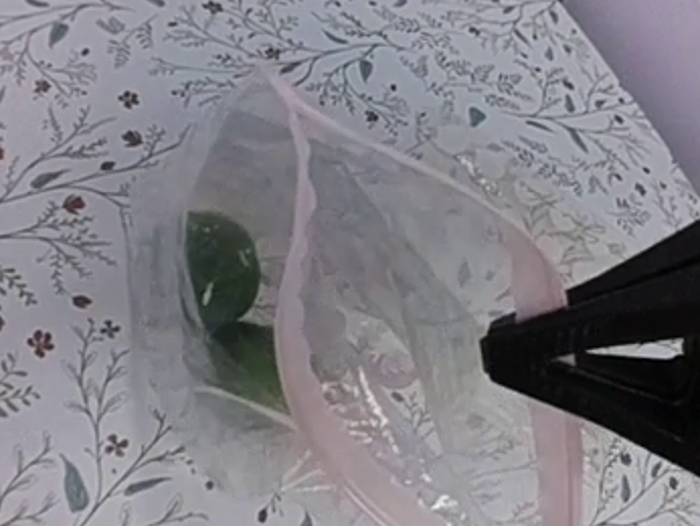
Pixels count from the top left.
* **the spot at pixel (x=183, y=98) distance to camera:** 53.6 centimeters
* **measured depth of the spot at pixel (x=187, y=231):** 46.2 centimeters
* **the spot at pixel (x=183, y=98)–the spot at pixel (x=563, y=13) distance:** 55.6 centimeters
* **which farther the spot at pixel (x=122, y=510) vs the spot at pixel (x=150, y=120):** the spot at pixel (x=150, y=120)
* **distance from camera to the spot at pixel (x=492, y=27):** 75.9 centimeters
